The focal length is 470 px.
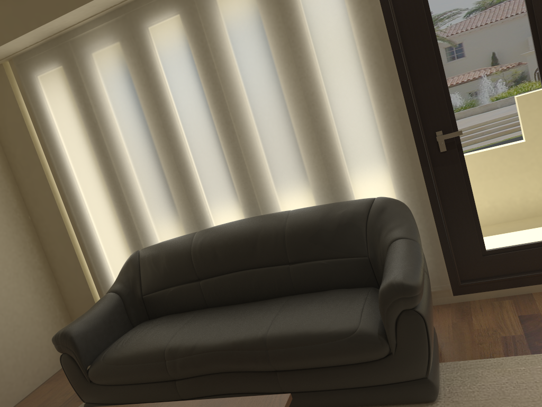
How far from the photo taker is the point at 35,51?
12.1 feet

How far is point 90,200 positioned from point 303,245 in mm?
1972

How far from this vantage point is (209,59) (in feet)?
10.6

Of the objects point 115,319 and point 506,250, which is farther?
point 115,319

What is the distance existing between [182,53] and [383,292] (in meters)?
2.16

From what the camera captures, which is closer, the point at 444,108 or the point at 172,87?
the point at 444,108

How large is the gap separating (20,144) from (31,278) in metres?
1.15

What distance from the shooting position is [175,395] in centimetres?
276

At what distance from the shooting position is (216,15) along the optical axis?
10.3 ft

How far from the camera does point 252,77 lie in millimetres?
3176

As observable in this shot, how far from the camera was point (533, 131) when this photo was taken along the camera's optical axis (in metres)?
2.79

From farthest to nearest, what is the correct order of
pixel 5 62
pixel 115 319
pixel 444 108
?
pixel 5 62, pixel 115 319, pixel 444 108

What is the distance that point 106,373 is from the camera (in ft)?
9.40

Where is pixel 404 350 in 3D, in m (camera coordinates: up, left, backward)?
(-0.69, -0.63, -2.22)

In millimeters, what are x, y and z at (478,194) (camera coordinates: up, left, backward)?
(55, -1319, -2981)

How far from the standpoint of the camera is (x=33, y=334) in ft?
13.0

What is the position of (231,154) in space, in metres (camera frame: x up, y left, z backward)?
(0.35, 0.28, -3.37)

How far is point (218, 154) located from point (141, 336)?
1.35m

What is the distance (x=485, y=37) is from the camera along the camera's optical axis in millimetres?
2745

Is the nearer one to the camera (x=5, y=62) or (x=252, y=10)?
(x=252, y=10)

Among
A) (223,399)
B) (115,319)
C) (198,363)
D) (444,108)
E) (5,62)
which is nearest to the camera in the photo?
(223,399)

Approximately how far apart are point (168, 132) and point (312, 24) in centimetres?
130

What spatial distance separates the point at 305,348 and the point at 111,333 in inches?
59.7
